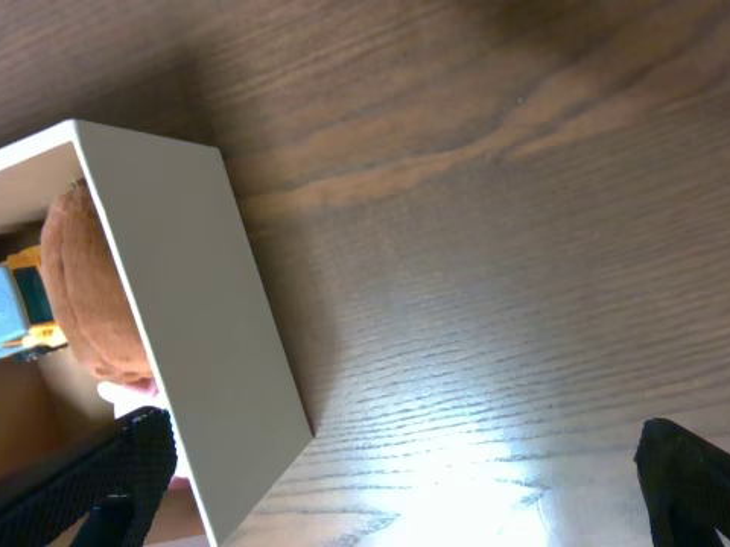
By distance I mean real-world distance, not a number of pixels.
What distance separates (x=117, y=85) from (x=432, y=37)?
19.7 centimetres

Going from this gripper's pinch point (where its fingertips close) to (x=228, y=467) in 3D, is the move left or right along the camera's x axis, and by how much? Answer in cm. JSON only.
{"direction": "left", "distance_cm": 6.8}

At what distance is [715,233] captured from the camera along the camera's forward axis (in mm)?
229

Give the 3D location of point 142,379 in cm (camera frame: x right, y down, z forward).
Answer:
(-11.4, 5.4, 26.2)

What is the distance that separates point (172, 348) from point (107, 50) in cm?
20.9

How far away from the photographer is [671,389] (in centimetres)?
24.3

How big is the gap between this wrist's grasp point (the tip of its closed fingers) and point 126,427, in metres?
0.049

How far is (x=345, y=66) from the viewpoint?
0.893ft

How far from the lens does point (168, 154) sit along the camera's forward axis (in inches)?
10.08

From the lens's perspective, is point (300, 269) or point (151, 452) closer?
point (151, 452)

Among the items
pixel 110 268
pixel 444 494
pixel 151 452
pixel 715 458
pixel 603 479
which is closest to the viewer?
pixel 715 458

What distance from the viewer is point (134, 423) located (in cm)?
9.1

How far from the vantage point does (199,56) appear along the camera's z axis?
29.6 centimetres

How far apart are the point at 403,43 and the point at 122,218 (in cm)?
16.5

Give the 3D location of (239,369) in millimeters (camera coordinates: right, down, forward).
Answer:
(-63, 49, 258)

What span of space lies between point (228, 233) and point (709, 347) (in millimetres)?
263

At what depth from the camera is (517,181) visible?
25.3 cm

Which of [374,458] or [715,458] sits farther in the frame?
[374,458]

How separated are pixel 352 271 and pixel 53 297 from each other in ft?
0.481

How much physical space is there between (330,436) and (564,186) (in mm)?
198

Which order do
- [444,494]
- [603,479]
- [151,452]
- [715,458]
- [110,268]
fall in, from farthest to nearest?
[444,494] → [603,479] → [110,268] → [151,452] → [715,458]

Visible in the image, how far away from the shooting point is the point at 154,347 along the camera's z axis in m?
0.209

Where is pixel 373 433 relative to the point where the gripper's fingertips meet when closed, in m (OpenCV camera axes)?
(-0.001, 0.061, 0.200)

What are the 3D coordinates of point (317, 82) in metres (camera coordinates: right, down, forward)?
(-0.026, -0.107, 0.278)

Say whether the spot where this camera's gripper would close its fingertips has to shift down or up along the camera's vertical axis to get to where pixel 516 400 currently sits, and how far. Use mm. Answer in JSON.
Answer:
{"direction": "down", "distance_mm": 36}

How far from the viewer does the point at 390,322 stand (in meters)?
0.283
